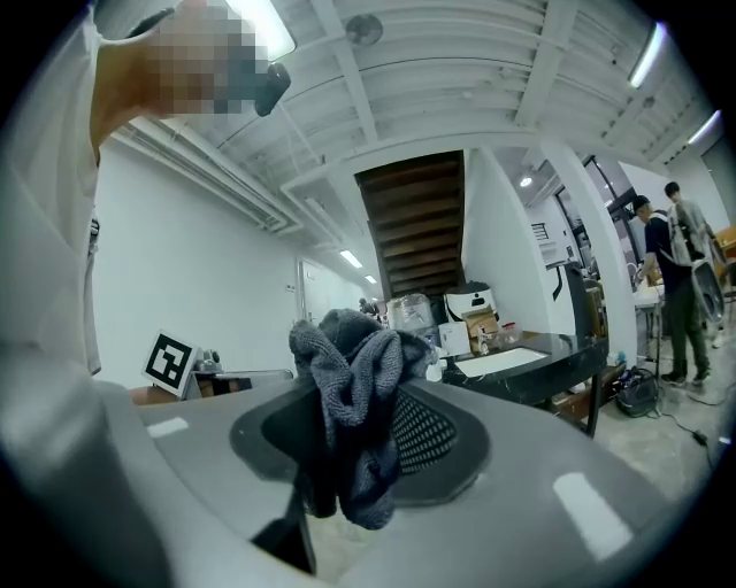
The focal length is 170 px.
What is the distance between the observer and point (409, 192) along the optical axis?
6.197 ft

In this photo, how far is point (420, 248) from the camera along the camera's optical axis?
2447 millimetres

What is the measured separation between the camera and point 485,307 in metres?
1.703

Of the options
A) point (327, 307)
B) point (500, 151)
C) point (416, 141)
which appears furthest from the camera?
point (327, 307)

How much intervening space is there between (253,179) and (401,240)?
2016mm

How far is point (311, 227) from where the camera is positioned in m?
2.645

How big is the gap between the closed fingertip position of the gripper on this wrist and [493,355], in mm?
1088

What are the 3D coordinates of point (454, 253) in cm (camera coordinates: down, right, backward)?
(-57.6, 140.5, -251.6)

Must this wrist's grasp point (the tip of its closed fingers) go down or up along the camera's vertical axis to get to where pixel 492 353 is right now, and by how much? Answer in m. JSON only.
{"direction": "down", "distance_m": 0.317}

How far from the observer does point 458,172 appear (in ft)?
5.552

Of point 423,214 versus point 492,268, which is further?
point 423,214

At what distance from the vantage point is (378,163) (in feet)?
4.956

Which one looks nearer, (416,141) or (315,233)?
(416,141)

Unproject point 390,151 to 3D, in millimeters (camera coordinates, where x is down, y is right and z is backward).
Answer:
(-1303, 238, -1366)

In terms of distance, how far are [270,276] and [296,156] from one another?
1458 mm

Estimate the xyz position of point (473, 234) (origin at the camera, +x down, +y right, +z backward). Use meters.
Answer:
(-0.752, 1.473, -2.090)

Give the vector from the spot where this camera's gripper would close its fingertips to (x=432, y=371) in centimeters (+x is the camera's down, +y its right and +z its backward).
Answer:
(29.1, 29.3, -56.0)

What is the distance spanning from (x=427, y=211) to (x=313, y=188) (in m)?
1.466

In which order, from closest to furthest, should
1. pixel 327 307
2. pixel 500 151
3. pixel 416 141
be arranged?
pixel 416 141 → pixel 500 151 → pixel 327 307

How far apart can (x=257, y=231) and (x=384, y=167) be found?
175.2 centimetres

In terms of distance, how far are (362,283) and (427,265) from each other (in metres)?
2.379

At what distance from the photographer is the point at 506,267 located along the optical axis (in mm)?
1491

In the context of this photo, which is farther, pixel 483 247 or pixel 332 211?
pixel 332 211

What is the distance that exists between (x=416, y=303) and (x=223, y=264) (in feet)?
7.094

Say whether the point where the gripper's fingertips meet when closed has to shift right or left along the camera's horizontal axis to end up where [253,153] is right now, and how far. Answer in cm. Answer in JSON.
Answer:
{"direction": "left", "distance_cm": 109.0}

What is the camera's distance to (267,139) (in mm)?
1186

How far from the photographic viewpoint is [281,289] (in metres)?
2.261
